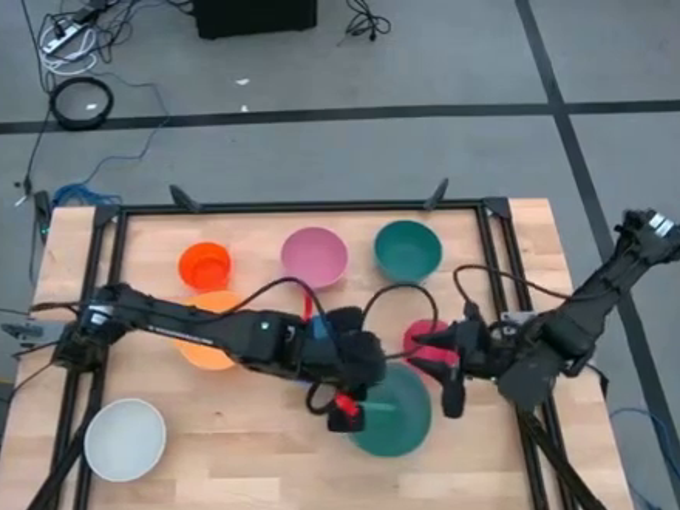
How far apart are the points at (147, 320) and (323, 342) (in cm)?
23.0
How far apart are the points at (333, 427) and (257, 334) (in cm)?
20.4
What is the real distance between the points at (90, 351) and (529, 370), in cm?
73.6
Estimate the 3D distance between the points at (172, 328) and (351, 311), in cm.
27.1
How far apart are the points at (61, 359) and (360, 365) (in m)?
0.594
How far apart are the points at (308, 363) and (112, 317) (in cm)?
26.2
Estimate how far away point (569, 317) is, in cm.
68.9
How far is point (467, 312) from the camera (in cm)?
78.1
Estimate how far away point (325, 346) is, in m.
0.604
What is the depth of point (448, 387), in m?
0.720
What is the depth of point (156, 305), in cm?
64.9
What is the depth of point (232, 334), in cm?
62.7
